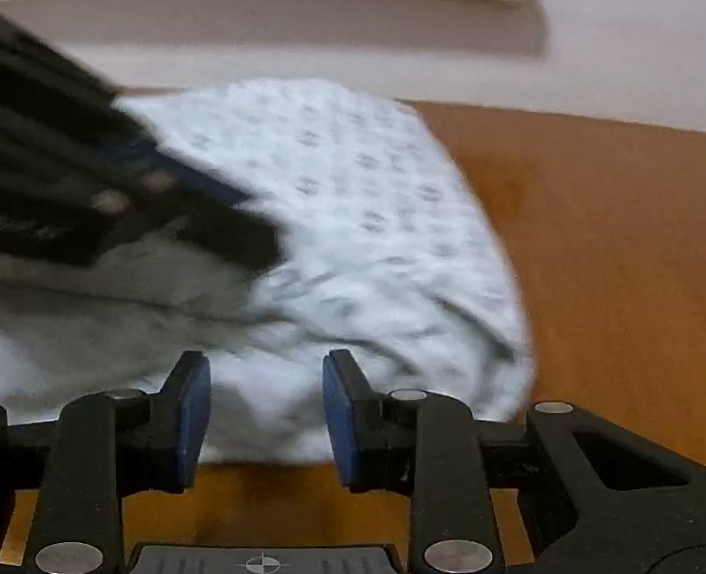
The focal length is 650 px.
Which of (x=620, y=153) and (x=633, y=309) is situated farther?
(x=620, y=153)

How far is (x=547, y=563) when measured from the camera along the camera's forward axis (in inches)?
2.35

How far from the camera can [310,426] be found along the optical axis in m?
0.200

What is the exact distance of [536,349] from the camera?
0.869ft

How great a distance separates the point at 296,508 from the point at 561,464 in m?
0.130

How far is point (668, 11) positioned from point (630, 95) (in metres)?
0.074

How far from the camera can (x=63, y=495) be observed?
0.216 feet

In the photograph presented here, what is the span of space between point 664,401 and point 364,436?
187 mm

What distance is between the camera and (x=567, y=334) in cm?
27.4

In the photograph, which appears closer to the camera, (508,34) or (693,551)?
(693,551)

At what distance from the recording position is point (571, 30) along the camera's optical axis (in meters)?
0.459

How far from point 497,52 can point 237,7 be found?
0.672ft

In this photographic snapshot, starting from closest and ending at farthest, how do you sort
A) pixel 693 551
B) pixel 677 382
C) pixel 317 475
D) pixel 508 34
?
pixel 693 551 → pixel 317 475 → pixel 677 382 → pixel 508 34

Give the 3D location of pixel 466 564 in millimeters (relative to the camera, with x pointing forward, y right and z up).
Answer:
(60, 11, -27)

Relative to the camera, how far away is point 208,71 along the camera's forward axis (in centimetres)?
50.9

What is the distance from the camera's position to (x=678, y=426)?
0.225 metres

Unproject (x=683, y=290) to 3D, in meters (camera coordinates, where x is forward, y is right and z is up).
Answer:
(0.303, 0.165, -0.006)

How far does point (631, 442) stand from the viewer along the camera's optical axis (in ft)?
0.275

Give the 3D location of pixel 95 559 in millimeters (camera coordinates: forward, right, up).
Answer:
(57, -23, -27)

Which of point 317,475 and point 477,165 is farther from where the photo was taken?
point 477,165

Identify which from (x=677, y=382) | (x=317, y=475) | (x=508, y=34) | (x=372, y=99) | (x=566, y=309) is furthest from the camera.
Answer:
(x=508, y=34)

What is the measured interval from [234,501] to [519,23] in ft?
1.337

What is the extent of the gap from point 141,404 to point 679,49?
0.504 metres
